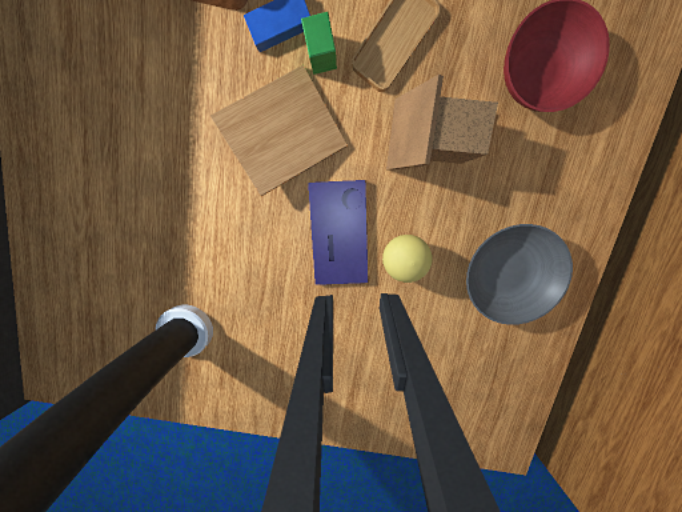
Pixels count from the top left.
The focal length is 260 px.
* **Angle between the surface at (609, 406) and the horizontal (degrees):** 90°
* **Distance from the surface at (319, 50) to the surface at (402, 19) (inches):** 5 inches
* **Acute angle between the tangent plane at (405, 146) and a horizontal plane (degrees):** 66°
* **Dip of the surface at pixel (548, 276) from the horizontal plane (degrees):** 42°
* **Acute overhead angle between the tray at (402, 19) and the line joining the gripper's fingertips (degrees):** 52°
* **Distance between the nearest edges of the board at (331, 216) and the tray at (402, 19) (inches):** 5 inches
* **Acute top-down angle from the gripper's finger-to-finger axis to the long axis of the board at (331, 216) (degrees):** 89°
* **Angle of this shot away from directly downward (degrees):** 11°
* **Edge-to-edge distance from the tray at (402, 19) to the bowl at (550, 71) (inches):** 4 inches
